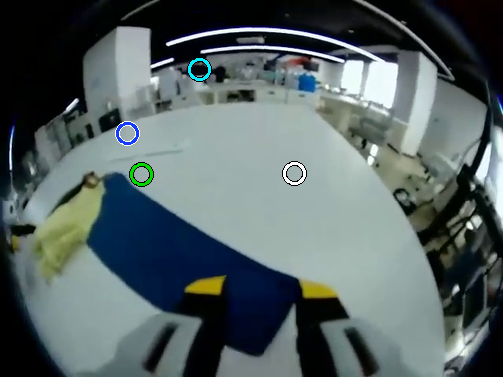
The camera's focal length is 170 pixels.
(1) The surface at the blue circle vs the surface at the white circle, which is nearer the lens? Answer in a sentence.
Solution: Between the surface at the blue circle and the surface at the white circle, the one more in the foreground is the surface at the white circle.
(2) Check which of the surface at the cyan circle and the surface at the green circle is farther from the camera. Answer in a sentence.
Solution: Seen from the camera, of the surface at the cyan circle and the surface at the green circle the further one is the surface at the cyan circle.
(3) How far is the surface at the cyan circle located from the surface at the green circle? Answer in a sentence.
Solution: Measured point to point, the surface at the cyan circle and the surface at the green circle are 413.8 cm apart.
